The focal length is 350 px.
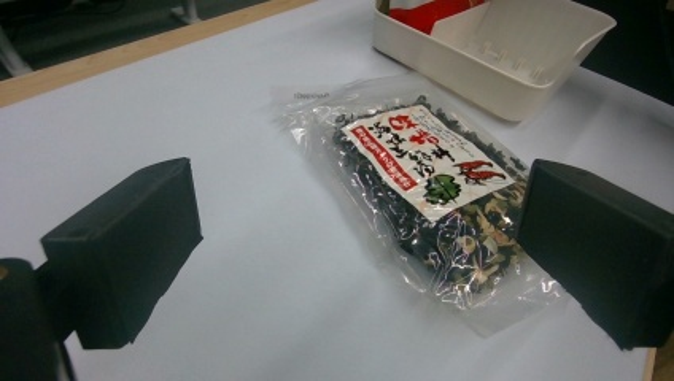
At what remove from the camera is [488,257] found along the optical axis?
0.765 feet

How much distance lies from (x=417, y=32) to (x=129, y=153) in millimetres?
313

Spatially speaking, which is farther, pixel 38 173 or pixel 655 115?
pixel 655 115

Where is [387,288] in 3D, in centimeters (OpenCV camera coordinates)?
(3.4, 6.6, 23.5)

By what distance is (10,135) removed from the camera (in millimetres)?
281

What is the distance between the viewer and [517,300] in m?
0.23

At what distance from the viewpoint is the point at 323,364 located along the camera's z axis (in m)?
0.20

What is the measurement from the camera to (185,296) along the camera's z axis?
0.21m

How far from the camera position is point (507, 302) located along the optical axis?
224mm

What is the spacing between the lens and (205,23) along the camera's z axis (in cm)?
46.0

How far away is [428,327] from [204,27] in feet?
1.46

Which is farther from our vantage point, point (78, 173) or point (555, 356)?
point (78, 173)

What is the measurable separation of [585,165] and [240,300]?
349mm

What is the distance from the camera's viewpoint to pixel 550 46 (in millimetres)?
414

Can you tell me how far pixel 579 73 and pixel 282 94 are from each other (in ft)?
1.35

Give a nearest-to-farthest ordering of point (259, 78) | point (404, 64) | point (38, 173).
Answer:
point (38, 173), point (259, 78), point (404, 64)

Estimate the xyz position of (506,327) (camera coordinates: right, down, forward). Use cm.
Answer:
(10.9, 8.8, 22.1)
